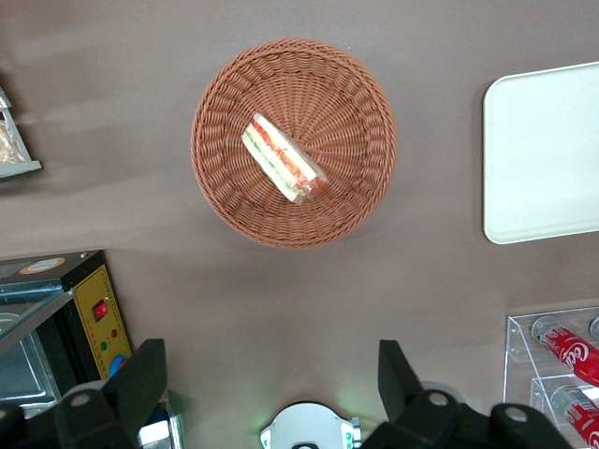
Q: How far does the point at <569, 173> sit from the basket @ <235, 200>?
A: around 53.5 centimetres
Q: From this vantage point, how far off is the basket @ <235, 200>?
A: around 56.6 centimetres
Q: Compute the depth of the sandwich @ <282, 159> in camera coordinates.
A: around 47.7 centimetres
